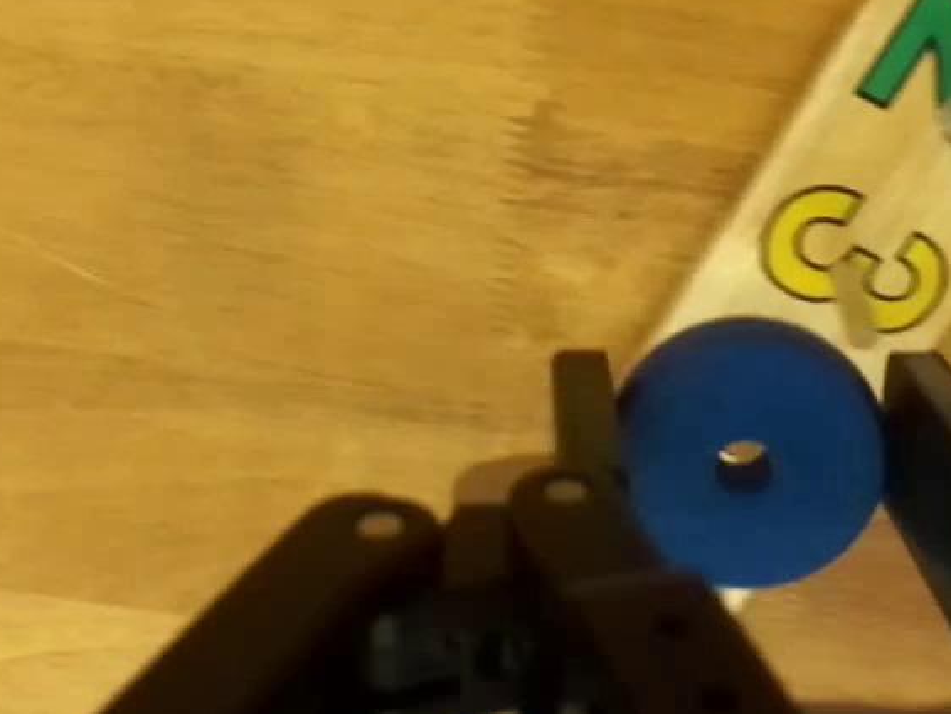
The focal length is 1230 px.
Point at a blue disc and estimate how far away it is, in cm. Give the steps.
Position in the image: (746, 406)
Edge pixels: (738, 319), (770, 585)
Apparent span = √((770 − 738)² + (585 − 319)²) = 268 px
Real span ≈ 3.7 cm
Distance = focal length × real span ÷ apparent span = 1230 × 3.7 ÷ 268 = 17.0 cm
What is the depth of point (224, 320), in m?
0.300
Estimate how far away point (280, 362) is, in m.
0.303
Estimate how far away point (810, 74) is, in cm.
26.4
